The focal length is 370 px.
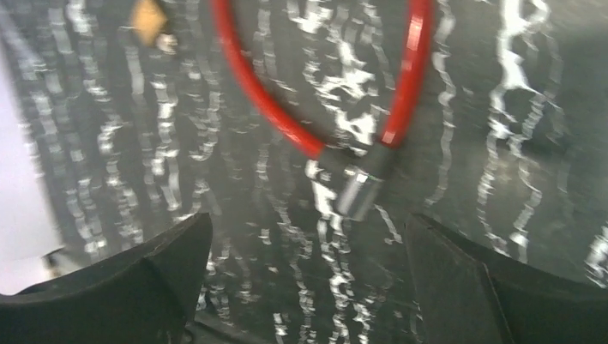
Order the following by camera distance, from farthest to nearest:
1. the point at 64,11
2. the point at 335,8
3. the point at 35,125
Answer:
the point at 35,125
the point at 64,11
the point at 335,8

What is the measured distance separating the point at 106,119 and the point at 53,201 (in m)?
0.277

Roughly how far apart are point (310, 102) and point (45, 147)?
514 millimetres

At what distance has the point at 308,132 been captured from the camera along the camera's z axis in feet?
0.948

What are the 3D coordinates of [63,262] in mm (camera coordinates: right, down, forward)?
(-448, 169, 696)

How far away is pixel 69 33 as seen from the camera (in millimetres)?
451

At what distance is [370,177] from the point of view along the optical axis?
244 millimetres

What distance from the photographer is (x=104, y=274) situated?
0.083 m

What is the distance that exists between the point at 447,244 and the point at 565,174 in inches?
5.62

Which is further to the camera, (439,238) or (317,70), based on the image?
(317,70)

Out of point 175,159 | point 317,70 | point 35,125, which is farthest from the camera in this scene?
point 35,125

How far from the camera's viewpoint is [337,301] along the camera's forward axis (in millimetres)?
325

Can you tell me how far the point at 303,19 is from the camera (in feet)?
0.871

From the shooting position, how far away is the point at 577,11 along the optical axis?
0.178 meters

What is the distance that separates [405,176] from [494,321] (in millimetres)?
188

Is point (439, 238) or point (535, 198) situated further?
point (535, 198)

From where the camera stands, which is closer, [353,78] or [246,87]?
[353,78]

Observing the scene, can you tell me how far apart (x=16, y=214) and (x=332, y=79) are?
67.9 centimetres

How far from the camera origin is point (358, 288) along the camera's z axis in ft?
1.008

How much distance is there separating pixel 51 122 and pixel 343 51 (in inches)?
19.41

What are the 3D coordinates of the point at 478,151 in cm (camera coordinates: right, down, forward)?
(10.6, -1.3, 22.2)

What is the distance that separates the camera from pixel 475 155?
0.224 m

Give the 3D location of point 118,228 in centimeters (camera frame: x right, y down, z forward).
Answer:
(-26.0, 7.9, 52.6)
